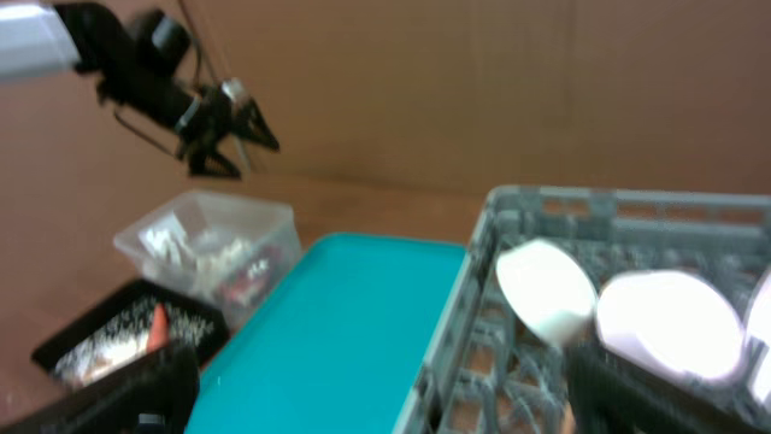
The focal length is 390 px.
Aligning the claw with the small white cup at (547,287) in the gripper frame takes 17 cm right and 16 cm down.
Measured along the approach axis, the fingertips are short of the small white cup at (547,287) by 26 cm.
